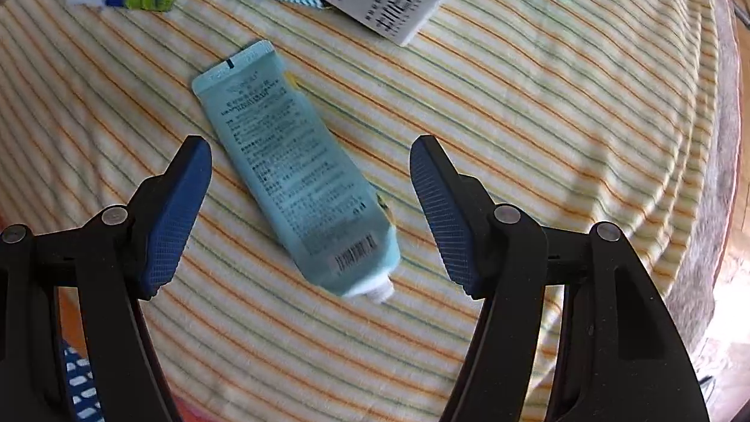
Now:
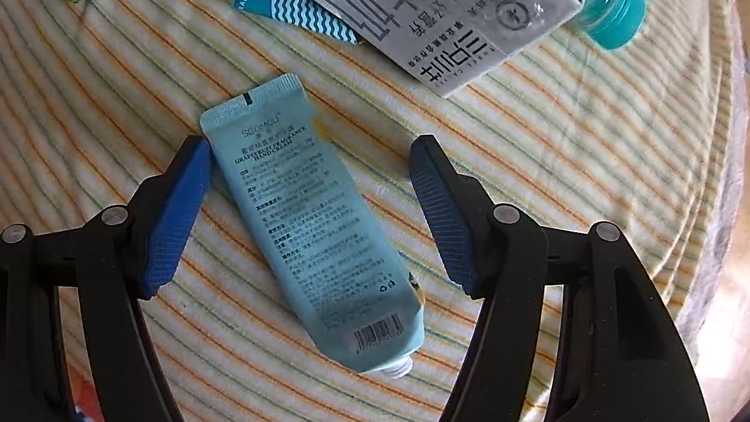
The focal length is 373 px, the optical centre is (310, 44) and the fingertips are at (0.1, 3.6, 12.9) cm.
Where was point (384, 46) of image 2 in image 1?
[344, 5]
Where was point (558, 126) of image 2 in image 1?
[520, 69]
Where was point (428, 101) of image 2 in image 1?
[391, 52]
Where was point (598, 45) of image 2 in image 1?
out of view
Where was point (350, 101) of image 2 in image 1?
[321, 56]
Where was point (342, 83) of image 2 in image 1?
[314, 42]
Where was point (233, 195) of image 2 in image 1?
[221, 140]
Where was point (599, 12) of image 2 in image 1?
out of view
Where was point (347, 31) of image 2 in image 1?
out of view
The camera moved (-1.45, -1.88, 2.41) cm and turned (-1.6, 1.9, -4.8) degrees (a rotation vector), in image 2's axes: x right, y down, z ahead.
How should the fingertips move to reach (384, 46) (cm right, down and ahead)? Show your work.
Same point in image 1: (344, 5)
Lens distortion: small
Corrected for the turn = (344, 5) rotated by (1.6, -1.9, 4.8) degrees = (335, -3)
Shift in x = 335 - 384 = -49 px
Pixels from centre = 335 - 310 = 25 px
Depth = (focal length * move right - pixels from centre * move ahead) / shift = (373 * (-1.45) - 25 * 2.41) / (-49) = (-540.85 - 60.25) / (-49) = -601.1 / (-49) = 12.3 cm
Right of the camera = (x - centre x) * depth / focal length = (384 - 310) * 12.3 / 373 = 2.4 cm
Down from the camera = (y - centre y) * depth / focal length = (46 - 44) * 12.3 / 373 = 0.1 cm
From the fingertips = (right, down, depth) - fingertips = (2.4, 0.1, 12.3) - (0.1, 3.6, 12.9) = (2.3, -3.5, -0.6) cm
Between the fingers? no
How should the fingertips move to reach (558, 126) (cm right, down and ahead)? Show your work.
Same point in image 1: (520, 69)
Lens distortion: too large to triangulate
Depth: about 12.3 cm
Right of the camera: about 9.9 cm
Down from the camera: about 3.3 cm
From the fingertips = (right, down, depth) - fingertips = (9.9, 3.3, 12.3) - (0.1, 3.6, 12.9) = (9.8, -0.3, -0.6) cm
Between the fingers? no
